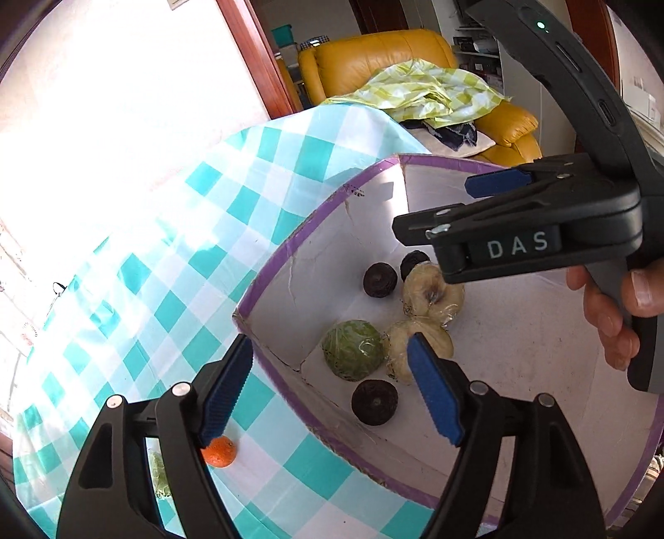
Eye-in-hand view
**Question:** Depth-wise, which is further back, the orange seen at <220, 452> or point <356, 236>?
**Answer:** point <356, 236>

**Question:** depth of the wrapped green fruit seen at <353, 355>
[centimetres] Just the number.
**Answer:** 21.9

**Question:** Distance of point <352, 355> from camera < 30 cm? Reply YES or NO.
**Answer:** YES

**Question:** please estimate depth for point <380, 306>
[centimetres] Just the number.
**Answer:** 27.1

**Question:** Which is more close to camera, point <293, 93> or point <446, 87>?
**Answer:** point <293, 93>

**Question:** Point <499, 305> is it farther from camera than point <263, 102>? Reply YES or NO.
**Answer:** NO

